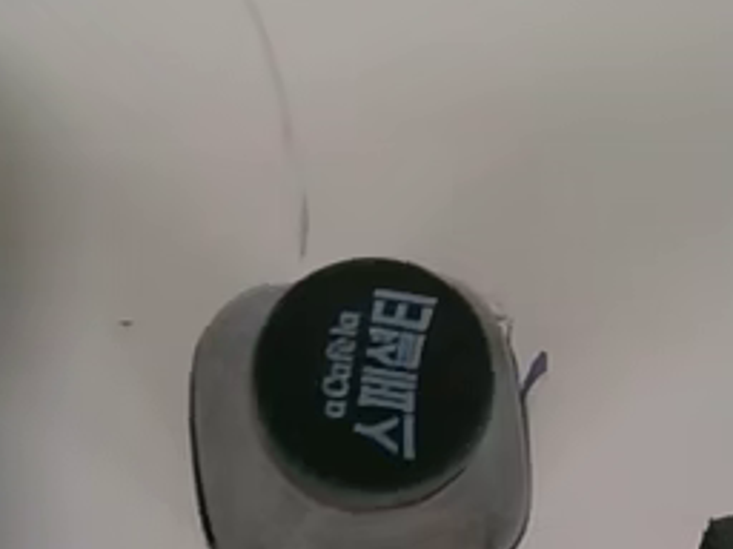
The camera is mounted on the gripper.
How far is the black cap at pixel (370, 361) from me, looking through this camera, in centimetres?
17.7 centimetres
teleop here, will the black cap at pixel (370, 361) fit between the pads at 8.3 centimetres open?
Yes
